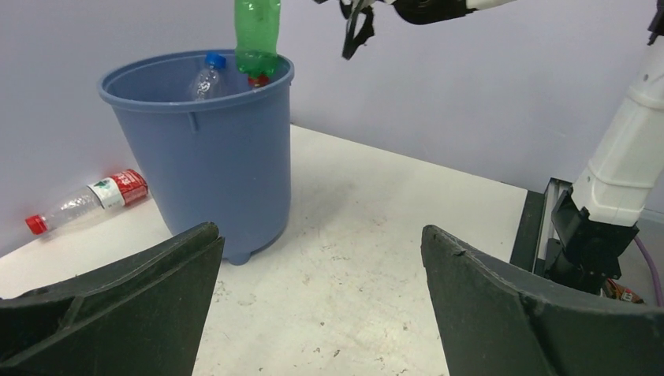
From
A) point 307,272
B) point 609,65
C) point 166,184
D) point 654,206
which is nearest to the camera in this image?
point 166,184

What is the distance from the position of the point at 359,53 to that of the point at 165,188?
56.0 cm

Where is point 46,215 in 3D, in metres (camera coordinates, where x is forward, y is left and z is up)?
(0.576, 0.490, -0.047)

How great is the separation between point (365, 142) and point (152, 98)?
1.800 ft

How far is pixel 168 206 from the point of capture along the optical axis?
1.522 feet

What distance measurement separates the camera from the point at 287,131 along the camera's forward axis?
47.6 centimetres

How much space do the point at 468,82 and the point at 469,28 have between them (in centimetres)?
10.3

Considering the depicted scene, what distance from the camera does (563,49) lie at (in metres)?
0.597

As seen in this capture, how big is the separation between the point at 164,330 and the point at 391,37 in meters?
0.769

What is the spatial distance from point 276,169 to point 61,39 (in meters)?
0.408

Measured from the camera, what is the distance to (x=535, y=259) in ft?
1.777

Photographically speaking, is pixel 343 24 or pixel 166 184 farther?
pixel 343 24

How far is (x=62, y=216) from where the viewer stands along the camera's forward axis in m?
0.586

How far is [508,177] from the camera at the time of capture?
0.760 m

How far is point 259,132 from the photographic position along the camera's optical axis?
0.415 metres

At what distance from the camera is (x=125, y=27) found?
23.73 inches

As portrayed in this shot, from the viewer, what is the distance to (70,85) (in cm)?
56.0

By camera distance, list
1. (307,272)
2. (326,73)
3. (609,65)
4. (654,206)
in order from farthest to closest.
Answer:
(326,73) > (654,206) > (609,65) > (307,272)

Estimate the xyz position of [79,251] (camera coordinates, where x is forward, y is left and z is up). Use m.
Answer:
(0.551, 0.414, -0.105)

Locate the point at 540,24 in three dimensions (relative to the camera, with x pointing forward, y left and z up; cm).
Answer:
(59.7, -36.7, 28.7)

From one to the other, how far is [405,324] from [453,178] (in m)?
0.387

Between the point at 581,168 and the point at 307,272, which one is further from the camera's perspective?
the point at 581,168

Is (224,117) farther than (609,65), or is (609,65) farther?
(609,65)
